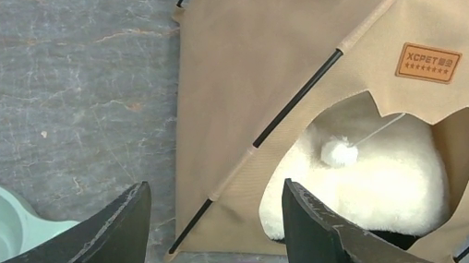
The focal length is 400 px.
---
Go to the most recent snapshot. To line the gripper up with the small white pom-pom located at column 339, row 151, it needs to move 14 cm to the right.
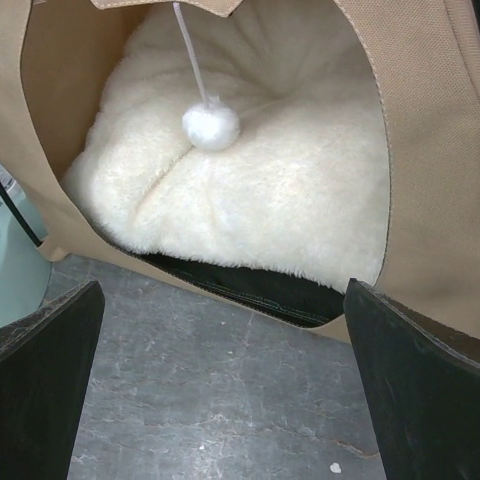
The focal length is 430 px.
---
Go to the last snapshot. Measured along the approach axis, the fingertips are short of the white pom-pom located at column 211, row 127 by 16 cm.
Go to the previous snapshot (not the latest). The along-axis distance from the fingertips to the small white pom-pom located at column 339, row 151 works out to 20 cm.
